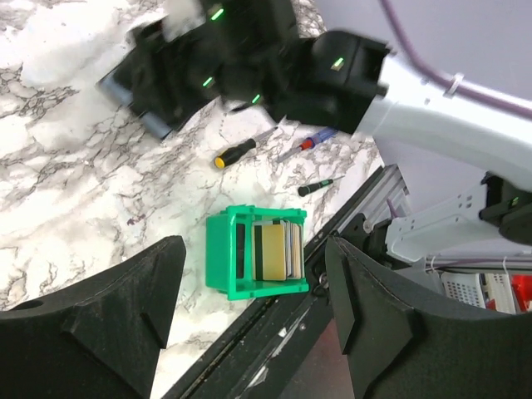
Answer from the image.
Work out how far the gripper fingertips are from the yellow-and-black screwdriver at (231, 155). Reply in plain English.
My estimate: 360 millimeters.

Tell me how far the end effector's fingertips are from the green bin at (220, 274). Reply in plain English.
That's about 299 millimeters.

